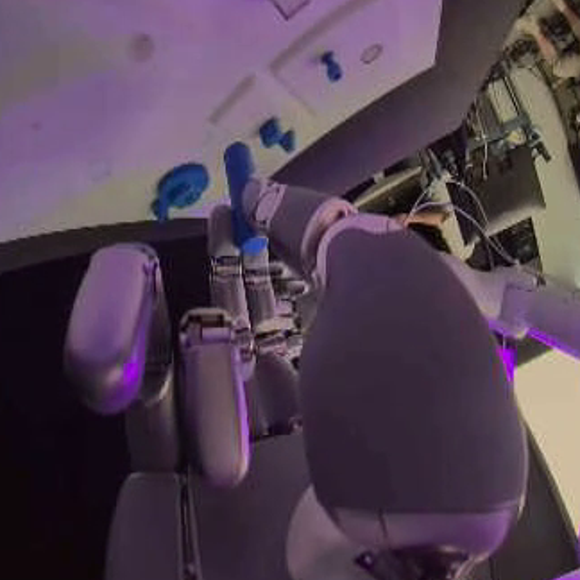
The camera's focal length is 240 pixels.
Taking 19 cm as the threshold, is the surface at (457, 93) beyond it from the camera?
Yes.

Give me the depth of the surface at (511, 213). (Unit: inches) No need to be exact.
I'd say 42 in.

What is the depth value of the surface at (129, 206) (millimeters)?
I'd say 240 mm.

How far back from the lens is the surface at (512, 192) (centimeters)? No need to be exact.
Depth: 103 cm.

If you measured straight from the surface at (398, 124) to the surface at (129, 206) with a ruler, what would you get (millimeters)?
I get 443 mm.

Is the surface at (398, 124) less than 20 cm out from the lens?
No.

